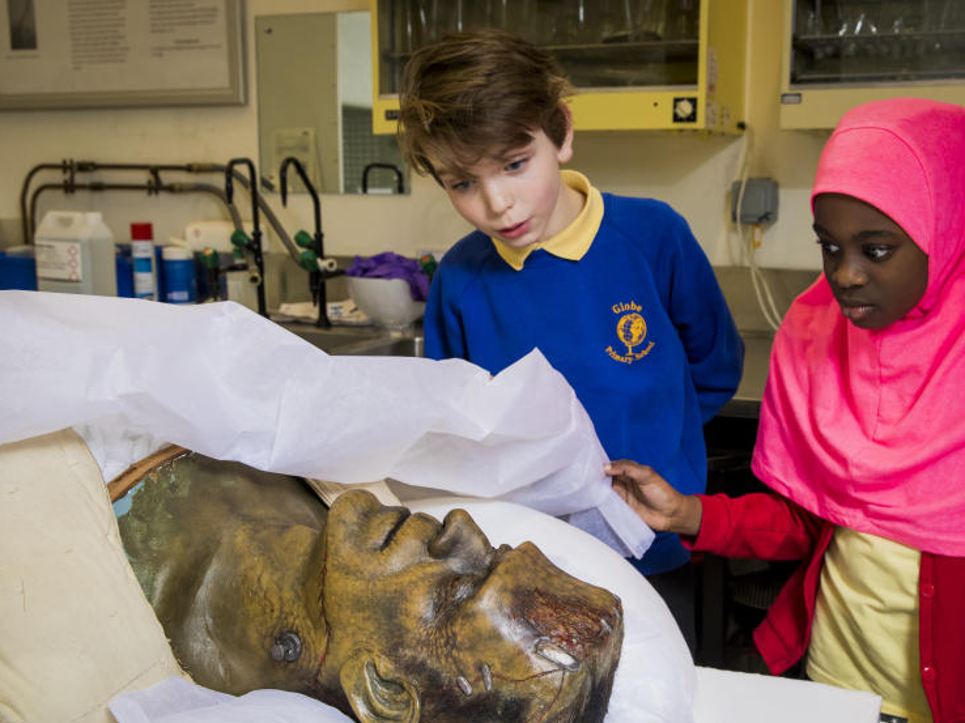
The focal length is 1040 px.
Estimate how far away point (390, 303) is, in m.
2.668
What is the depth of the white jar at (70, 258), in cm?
293.6
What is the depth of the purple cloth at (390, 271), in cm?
267.6
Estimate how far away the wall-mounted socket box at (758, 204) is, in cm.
258.4
